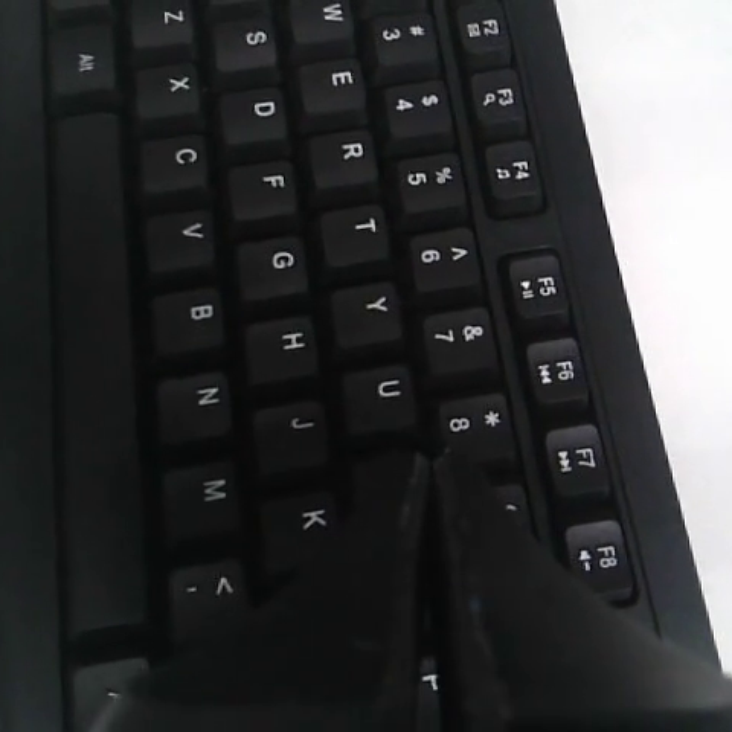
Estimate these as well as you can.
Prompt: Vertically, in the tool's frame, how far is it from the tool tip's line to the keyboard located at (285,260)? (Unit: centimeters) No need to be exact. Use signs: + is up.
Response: +3

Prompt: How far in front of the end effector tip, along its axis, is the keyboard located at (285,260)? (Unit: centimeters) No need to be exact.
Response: 6

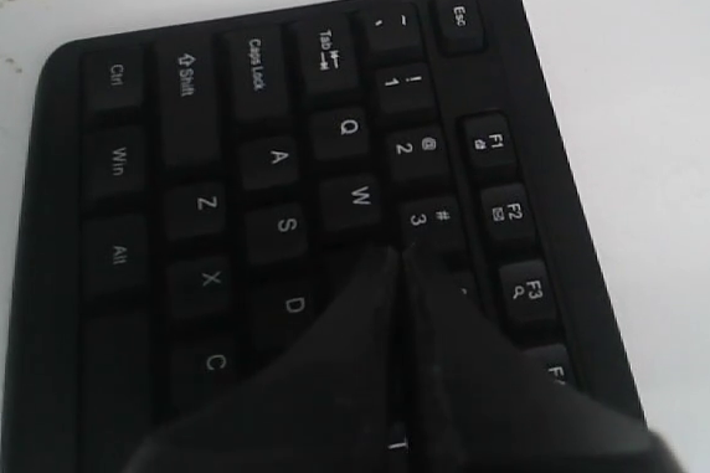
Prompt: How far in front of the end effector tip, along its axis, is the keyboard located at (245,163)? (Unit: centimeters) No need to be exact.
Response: 5

